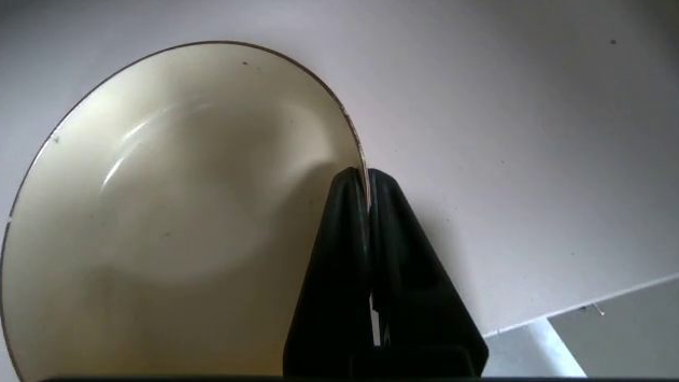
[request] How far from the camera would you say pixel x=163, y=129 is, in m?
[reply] 0.181m
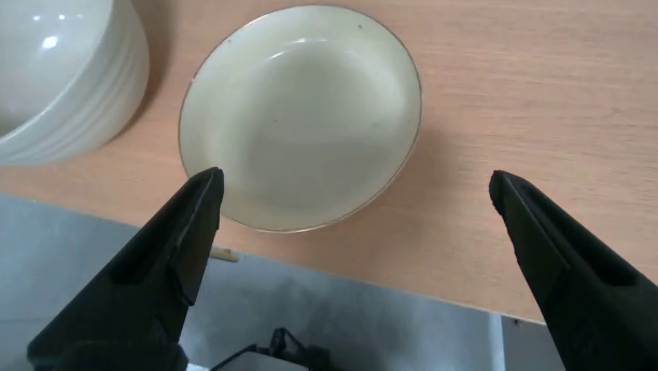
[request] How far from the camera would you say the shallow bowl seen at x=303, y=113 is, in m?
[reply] 0.227m
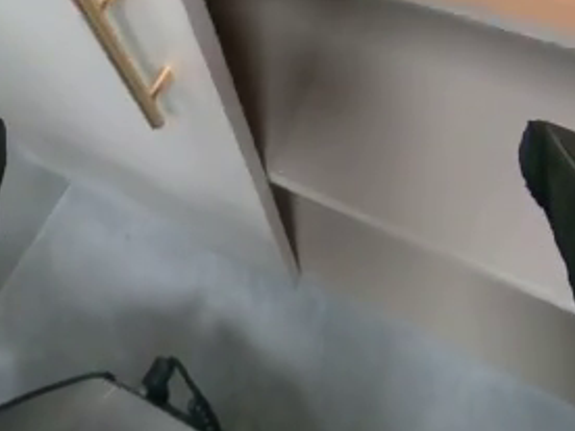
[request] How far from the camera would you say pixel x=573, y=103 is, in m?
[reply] 0.569m
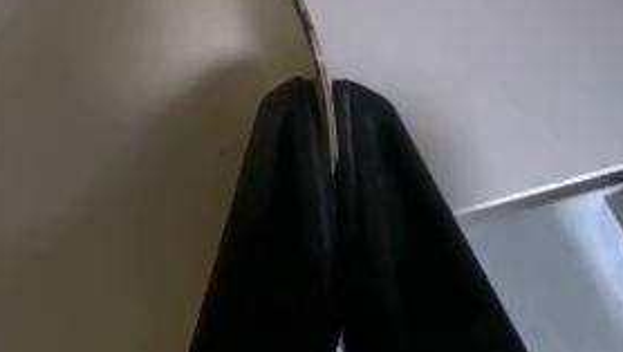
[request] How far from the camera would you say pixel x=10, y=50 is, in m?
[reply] 0.167m
